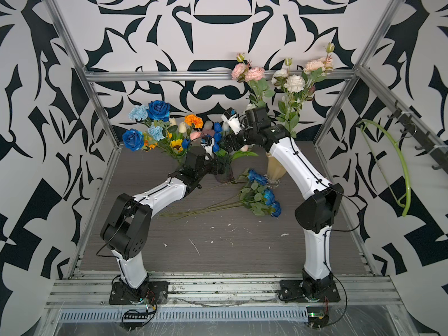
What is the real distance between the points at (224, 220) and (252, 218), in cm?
12.3
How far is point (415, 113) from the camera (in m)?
0.696
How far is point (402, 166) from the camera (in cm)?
69.3
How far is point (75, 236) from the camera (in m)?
0.889
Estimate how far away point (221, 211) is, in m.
0.951
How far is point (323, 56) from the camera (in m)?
0.822
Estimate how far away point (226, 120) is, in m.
0.774
